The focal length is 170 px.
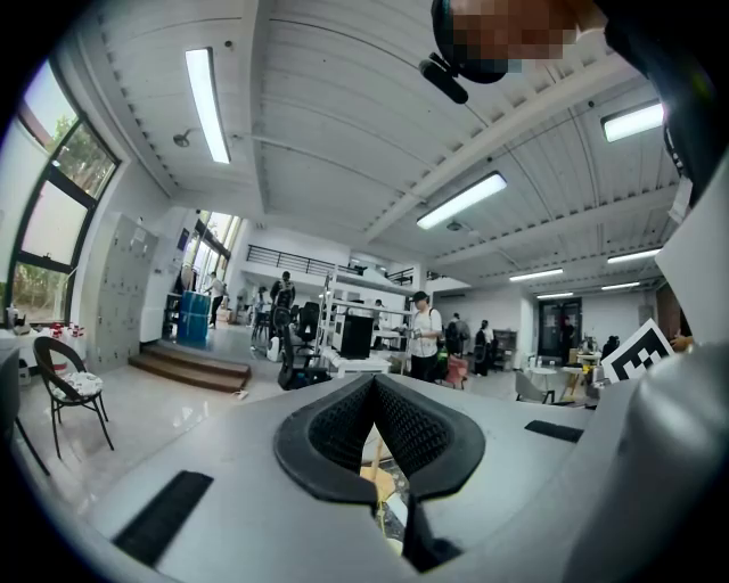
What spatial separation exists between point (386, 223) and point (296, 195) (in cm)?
142.6

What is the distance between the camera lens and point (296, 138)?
1.33 meters

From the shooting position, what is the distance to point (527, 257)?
2.94 meters

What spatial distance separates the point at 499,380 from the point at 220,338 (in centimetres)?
645.7

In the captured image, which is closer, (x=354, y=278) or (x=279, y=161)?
(x=279, y=161)

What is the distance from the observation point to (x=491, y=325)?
183.92 inches

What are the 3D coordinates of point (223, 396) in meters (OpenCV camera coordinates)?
(-1.677, 1.230, 1.463)

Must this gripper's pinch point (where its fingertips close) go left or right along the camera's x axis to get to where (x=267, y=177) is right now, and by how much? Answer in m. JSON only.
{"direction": "left", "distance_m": 1.369}

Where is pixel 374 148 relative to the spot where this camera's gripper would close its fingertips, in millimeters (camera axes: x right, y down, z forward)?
(51, -1489, 1331)

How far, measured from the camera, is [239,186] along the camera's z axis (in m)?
2.01

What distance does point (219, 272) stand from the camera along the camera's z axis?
14.889 feet

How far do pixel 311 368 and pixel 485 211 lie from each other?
3006 mm

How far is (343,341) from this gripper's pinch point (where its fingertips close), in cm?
171.4

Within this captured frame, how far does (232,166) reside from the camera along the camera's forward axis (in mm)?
1627

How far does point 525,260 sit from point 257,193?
5.23 m

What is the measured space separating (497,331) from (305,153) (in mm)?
6294

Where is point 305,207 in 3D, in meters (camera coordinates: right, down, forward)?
(-1.026, -1.375, 2.584)

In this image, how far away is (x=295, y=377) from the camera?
165.8 cm

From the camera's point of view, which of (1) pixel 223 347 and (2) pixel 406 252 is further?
(2) pixel 406 252

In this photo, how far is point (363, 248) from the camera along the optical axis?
3325mm

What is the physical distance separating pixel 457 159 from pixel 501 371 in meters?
5.61

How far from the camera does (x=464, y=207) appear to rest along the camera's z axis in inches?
63.47

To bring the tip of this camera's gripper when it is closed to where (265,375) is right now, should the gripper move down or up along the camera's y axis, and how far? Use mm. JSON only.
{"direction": "down", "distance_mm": 1305}

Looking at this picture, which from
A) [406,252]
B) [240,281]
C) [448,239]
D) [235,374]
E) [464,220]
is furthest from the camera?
[240,281]

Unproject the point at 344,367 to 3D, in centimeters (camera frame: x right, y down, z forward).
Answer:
(-23.0, 73.9, 158.3)

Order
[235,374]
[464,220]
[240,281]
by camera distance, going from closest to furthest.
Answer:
[235,374] < [464,220] < [240,281]

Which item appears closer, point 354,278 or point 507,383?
point 354,278
